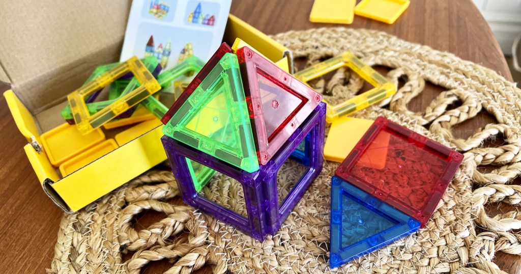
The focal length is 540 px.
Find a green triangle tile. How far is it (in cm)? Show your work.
Position in the image: (217, 118)
Edges: (212, 69), (224, 161)
Size in pixels = √((224 − 212)² + (161 − 69)²) = 93 px
Physical size ≈ 5.7 cm
Depth = focal length × physical size / size in pixels = 540 × 5.7 / 93 = 33.1 cm
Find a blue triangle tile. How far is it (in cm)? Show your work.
Position in the image: (363, 223)
Edges: (331, 219), (417, 229)
Size in pixels = √((417 − 331)² + (229 − 219)²) = 87 px
Physical size ≈ 5.9 cm
Depth = focal length × physical size / size in pixels = 540 × 5.9 / 87 = 36.6 cm
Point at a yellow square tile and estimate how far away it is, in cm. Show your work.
Position in the image: (344, 137)
Edges: (325, 159), (361, 119)
Size in pixels = √((361 − 325)² + (159 − 119)²) = 54 px
Physical size ≈ 4.2 cm
Depth = focal length × physical size / size in pixels = 540 × 4.2 / 54 = 42.0 cm
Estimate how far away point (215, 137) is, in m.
0.334
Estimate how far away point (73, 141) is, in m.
0.440
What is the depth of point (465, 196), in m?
0.374
